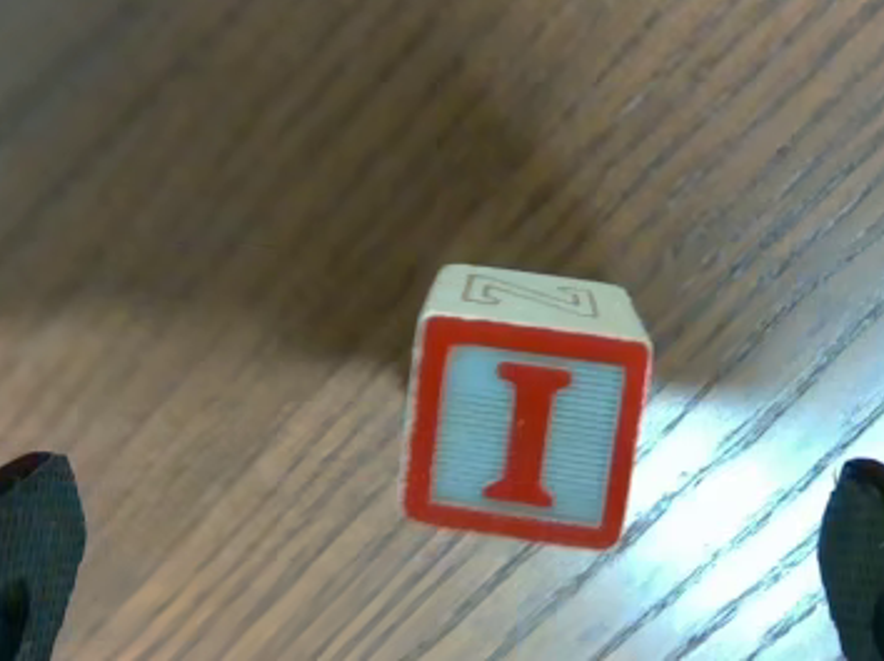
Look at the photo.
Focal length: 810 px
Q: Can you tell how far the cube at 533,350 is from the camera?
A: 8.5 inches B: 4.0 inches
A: B: 4.0 inches
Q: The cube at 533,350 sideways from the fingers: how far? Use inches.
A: 0.5 inches right
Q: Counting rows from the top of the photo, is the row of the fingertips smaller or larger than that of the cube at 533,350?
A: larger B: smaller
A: A: larger
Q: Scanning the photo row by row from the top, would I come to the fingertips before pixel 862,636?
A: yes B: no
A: A: yes
